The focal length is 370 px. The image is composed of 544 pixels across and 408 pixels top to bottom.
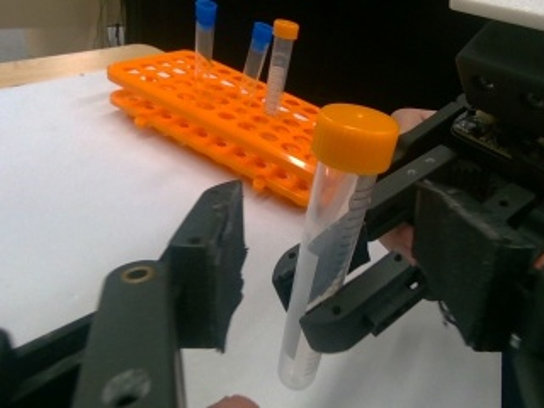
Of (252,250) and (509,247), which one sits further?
(252,250)

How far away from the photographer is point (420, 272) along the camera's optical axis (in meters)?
0.120

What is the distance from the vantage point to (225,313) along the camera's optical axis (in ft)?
0.284

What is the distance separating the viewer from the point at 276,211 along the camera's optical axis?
12.56 inches

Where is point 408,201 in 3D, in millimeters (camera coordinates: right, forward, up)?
(58, 154, 1)

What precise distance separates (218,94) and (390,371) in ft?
0.924

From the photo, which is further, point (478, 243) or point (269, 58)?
point (269, 58)

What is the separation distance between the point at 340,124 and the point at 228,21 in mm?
1314

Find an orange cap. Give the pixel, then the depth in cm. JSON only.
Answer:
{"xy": [354, 140], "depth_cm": 8.5}

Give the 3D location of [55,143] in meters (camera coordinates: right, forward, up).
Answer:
(-0.186, 0.326, 0.052)

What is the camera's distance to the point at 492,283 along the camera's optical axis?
0.069 metres

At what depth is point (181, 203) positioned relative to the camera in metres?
0.301

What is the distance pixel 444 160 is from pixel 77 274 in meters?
0.215

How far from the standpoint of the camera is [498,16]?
0.119 meters

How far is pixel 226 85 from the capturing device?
15.15 inches

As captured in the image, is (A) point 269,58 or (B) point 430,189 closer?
(B) point 430,189

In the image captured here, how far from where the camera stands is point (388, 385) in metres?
0.214

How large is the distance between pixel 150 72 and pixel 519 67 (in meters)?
0.334
